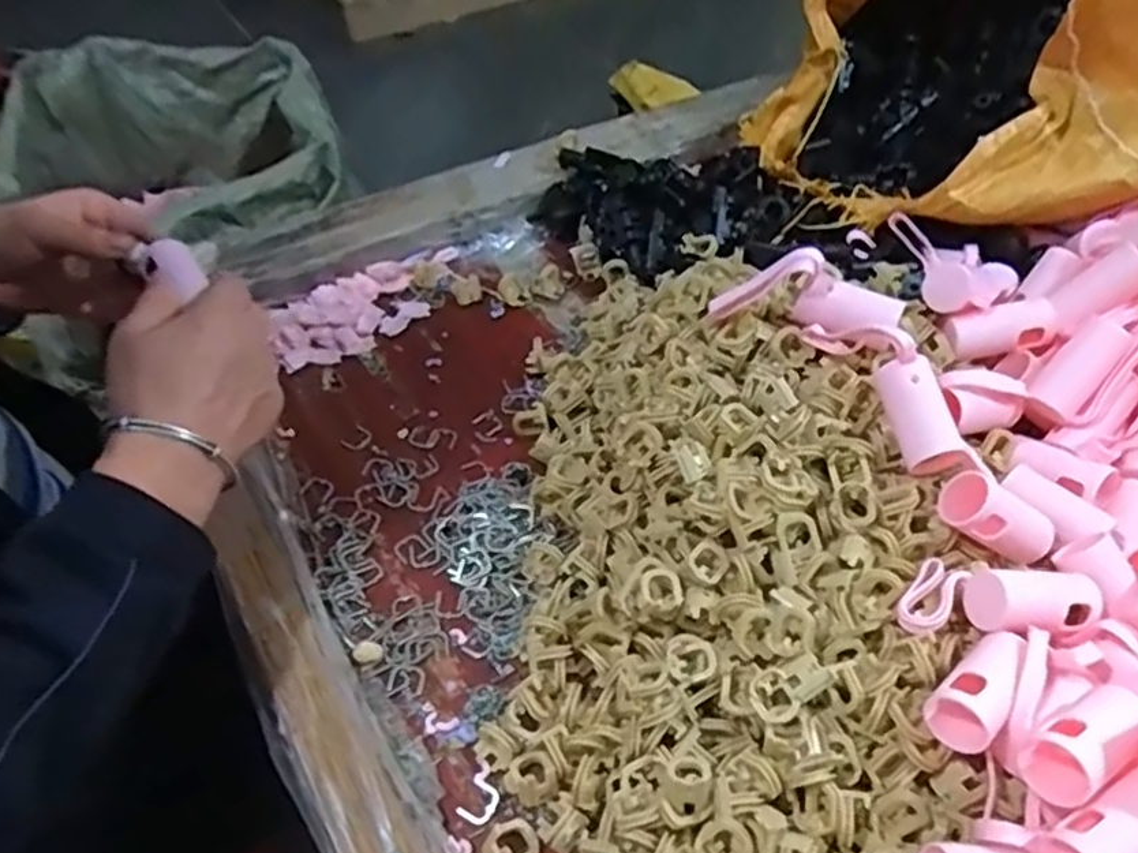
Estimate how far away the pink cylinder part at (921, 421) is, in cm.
46.8
